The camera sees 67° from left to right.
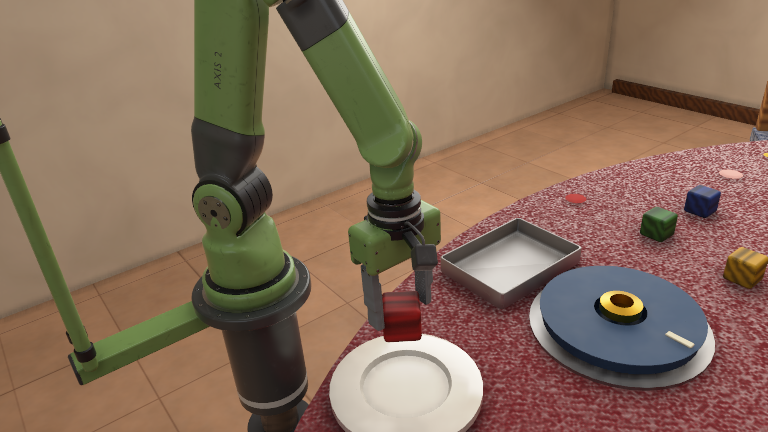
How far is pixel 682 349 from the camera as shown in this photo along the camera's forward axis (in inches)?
33.47

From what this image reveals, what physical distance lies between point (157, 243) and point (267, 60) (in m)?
0.977

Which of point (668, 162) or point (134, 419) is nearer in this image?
point (668, 162)

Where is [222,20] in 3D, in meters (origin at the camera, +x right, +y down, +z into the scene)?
(-0.172, -0.209, 0.624)

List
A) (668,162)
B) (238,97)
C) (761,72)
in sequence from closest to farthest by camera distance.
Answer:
(238,97) → (668,162) → (761,72)

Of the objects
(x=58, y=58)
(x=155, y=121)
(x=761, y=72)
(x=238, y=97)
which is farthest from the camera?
(x=761, y=72)

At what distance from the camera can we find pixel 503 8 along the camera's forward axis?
3.482 m

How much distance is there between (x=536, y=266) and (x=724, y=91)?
3365 millimetres

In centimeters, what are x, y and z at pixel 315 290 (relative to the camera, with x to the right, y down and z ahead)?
(-28.2, 30.7, 240.7)

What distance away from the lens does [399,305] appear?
0.750 meters

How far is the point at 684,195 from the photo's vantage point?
131.7 centimetres

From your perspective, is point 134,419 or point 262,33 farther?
point 134,419

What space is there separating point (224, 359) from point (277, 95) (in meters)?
1.288

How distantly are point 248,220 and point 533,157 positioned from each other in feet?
9.473

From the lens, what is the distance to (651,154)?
3.348 metres

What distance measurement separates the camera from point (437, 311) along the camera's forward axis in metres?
1.014

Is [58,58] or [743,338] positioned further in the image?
[58,58]

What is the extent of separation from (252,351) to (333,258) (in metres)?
1.774

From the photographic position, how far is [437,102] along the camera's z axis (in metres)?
3.427

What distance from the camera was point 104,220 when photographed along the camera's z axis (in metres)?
2.486

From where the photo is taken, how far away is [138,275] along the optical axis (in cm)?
258.7

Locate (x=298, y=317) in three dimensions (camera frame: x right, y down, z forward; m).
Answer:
(-0.331, 0.393, 2.260)

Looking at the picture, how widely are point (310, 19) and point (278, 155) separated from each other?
7.704 ft
